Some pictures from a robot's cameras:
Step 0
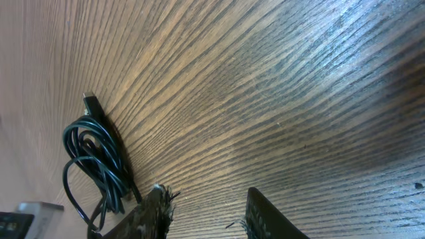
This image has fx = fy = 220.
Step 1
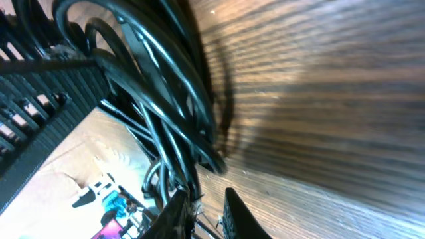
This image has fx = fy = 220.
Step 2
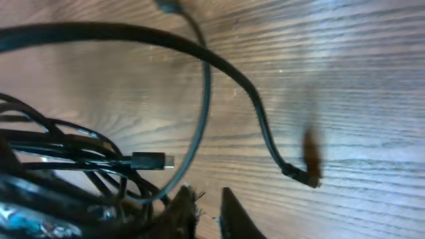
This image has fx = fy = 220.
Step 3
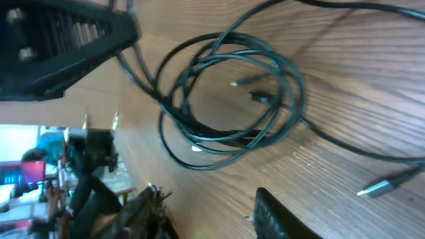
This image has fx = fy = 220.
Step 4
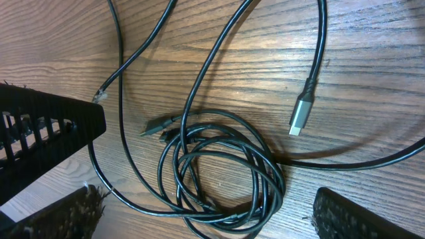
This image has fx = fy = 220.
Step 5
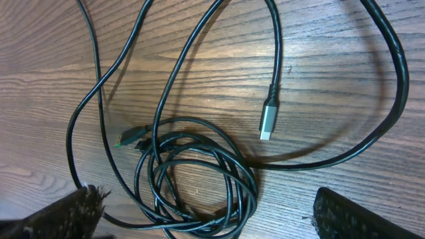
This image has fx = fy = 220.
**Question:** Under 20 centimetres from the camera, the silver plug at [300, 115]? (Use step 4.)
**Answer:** Yep

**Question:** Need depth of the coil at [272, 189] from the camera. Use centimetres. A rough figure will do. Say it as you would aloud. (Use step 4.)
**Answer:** Seventeen centimetres

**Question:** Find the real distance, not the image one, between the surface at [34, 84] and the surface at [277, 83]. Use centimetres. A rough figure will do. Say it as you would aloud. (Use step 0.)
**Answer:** Forty-four centimetres

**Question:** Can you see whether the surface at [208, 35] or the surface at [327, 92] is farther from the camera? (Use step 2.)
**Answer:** The surface at [208, 35]

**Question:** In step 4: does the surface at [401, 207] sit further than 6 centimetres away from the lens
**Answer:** Yep

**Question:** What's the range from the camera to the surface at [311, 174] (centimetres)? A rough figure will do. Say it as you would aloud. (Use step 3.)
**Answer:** Twenty-three centimetres

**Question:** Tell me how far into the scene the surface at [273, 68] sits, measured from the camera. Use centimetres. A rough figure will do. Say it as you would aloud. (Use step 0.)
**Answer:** Eleven centimetres

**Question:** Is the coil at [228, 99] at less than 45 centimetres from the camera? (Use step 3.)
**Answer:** Yep

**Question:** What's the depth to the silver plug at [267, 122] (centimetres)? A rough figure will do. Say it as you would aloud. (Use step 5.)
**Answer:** Sixteen centimetres

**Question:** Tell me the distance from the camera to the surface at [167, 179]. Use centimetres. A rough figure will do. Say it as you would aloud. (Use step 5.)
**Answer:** Twenty-two centimetres

